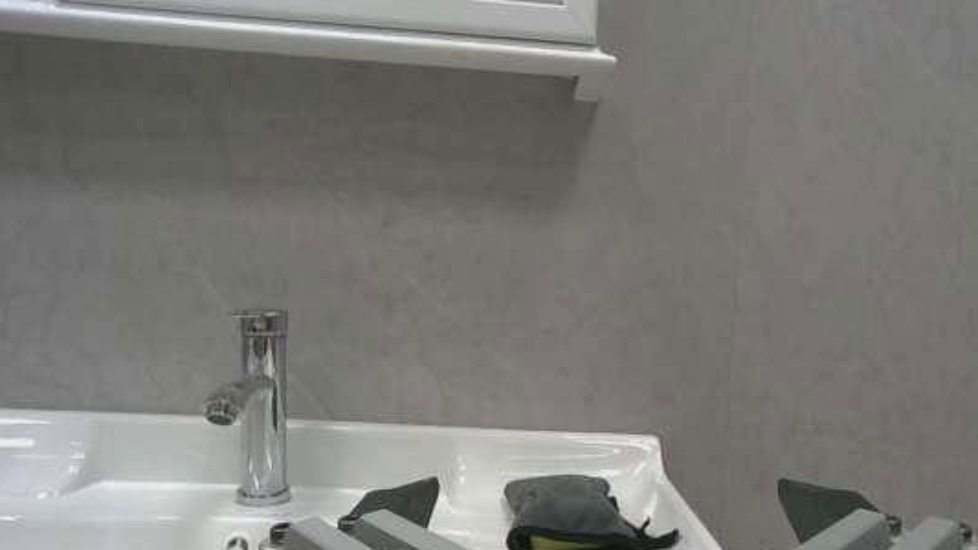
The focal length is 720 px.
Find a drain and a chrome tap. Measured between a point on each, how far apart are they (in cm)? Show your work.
Drain: pixel (239, 547), depth ~ 63.4 cm
Chrome tap: pixel (259, 323), depth ~ 65.5 cm
Difference across the image ~ 20.1 cm
Depth difference = 65.5 - 63.4 = 2.1 cm
Total distance = sqrt(difference across the image**2 + depth difference**2) = sqrt(20.1**2 + 2.1**2) = 20.2 cm
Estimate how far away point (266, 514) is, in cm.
66.3
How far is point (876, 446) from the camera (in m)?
0.805
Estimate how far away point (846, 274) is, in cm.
79.1
